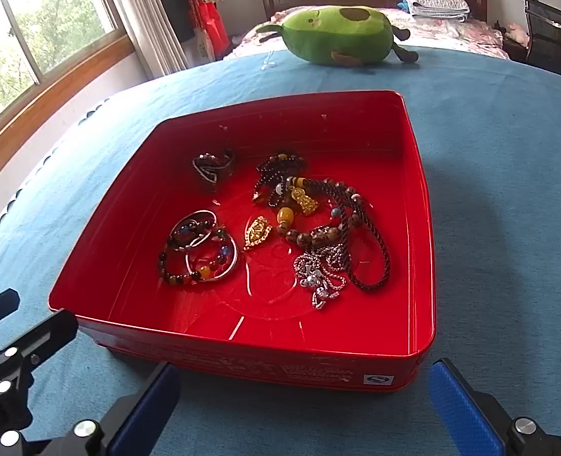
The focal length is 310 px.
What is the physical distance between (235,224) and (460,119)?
27.8 centimetres

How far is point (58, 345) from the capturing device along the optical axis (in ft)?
0.410

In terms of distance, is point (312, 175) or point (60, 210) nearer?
point (312, 175)

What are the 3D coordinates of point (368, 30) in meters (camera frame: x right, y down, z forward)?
(0.124, -0.309, 0.393)

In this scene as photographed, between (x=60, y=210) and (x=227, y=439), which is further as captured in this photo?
(x=60, y=210)

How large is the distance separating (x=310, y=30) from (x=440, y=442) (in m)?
0.528

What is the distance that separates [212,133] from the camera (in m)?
0.311

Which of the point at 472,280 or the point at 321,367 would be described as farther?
the point at 472,280

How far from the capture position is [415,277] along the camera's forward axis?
179 millimetres

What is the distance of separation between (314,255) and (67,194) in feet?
1.411

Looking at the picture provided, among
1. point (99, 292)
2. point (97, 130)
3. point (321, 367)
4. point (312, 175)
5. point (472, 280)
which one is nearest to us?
point (321, 367)

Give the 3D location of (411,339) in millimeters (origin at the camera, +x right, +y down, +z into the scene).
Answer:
(78, 65, 166)

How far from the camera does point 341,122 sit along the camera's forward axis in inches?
10.78

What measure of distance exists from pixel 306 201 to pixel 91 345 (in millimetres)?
225

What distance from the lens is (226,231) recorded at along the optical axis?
25.6 cm

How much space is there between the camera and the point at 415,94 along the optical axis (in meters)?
0.353

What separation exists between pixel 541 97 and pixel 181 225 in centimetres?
53.1

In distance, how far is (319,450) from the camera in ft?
0.460

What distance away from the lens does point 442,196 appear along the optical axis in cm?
23.6

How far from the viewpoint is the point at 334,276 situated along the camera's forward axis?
208 mm

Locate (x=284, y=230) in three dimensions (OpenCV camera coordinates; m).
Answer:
(0.003, 0.002, 0.238)

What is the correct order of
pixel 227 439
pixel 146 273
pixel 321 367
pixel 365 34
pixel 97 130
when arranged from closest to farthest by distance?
1. pixel 321 367
2. pixel 227 439
3. pixel 146 273
4. pixel 365 34
5. pixel 97 130

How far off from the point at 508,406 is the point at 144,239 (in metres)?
0.326
